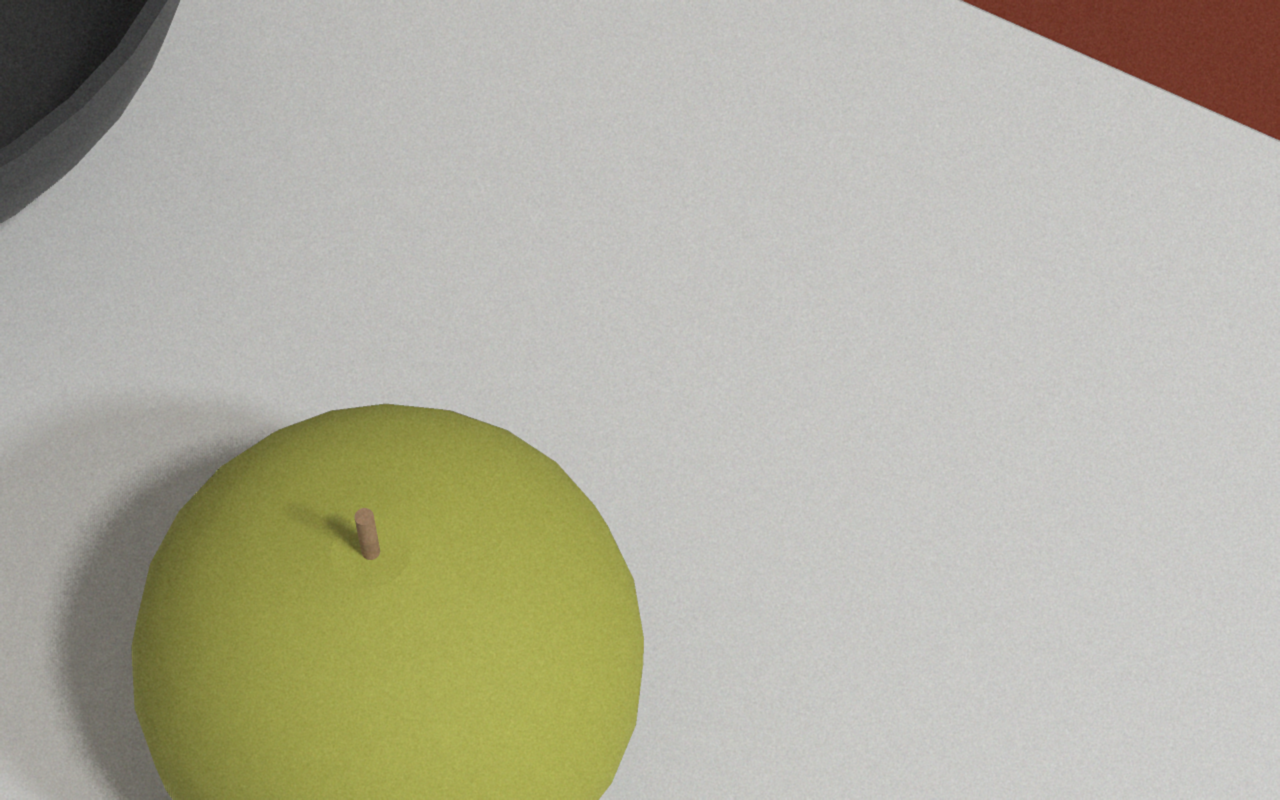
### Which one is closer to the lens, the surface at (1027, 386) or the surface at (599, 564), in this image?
surface at (599, 564)

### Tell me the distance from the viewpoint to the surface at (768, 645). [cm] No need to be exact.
38

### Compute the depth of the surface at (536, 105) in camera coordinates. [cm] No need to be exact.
44

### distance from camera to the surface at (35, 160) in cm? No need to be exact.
37

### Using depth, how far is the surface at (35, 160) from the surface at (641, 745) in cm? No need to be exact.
13

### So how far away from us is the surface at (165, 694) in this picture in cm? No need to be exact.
32

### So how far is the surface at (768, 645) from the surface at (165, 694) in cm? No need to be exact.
11

